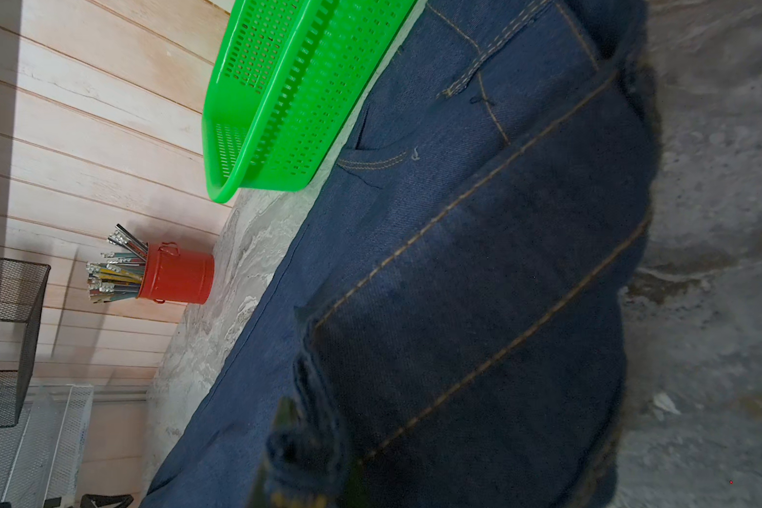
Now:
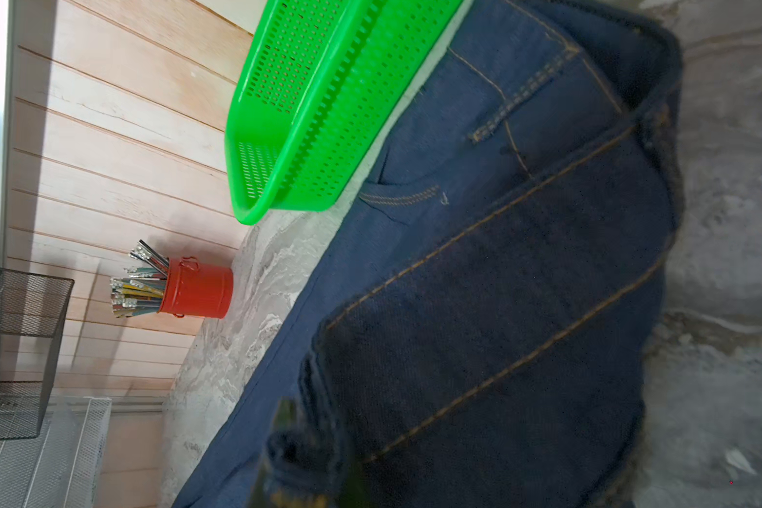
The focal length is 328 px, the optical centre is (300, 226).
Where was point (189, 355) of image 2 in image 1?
[171, 342]
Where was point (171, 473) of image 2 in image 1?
[153, 459]
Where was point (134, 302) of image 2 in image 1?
[111, 287]
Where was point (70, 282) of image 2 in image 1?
[46, 268]
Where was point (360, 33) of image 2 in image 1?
[327, 3]
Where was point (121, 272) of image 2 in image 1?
[98, 257]
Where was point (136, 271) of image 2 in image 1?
[113, 256]
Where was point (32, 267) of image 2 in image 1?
[6, 253]
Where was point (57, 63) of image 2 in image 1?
[26, 39]
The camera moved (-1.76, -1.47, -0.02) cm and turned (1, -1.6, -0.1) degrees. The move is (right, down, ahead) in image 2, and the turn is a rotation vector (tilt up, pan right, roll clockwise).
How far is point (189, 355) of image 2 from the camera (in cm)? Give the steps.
Same point in image 1: (171, 342)
Lens distortion: small, but non-square pixels can throw off triangulation
Depth ≈ 75.7 cm
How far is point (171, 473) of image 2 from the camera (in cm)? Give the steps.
Same point in image 1: (153, 459)
Lens distortion: small, but non-square pixels can throw off triangulation
Depth ≈ 68.7 cm
